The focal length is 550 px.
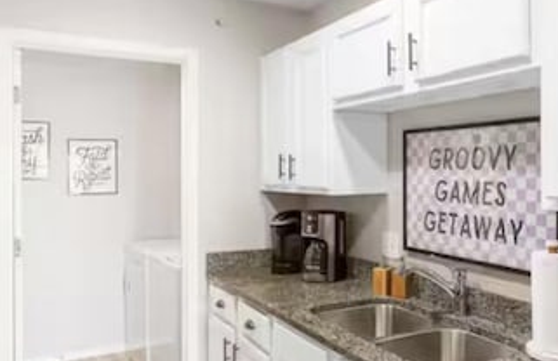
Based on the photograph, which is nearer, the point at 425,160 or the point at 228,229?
the point at 425,160

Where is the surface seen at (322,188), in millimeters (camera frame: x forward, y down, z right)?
(2703, 38, 221)

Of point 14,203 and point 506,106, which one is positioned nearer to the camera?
point 506,106

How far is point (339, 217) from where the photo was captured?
2890mm

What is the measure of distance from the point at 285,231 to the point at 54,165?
234cm

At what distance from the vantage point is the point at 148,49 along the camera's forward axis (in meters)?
2.98

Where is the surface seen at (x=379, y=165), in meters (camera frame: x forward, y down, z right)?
(2.73, -0.07, 0.51)

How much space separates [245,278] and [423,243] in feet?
3.34

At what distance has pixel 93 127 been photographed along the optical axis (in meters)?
4.58

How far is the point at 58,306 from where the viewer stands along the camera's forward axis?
451 cm

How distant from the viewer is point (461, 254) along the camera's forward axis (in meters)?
2.25

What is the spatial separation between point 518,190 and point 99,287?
3.67 meters

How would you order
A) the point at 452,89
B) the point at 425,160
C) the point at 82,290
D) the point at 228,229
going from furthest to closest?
the point at 82,290 > the point at 228,229 > the point at 425,160 > the point at 452,89

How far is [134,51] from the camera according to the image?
116 inches

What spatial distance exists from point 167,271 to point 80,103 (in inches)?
73.1

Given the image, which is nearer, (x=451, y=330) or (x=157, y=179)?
(x=451, y=330)

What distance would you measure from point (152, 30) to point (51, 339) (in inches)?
110

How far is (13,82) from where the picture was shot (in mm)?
2733

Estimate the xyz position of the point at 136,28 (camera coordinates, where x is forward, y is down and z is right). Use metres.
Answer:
(2.96, -0.81, -0.75)

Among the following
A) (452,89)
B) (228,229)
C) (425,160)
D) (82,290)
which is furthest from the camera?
(82,290)

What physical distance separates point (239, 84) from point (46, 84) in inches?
78.0

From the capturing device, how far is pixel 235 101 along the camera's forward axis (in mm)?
3215

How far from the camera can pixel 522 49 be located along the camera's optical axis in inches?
60.2
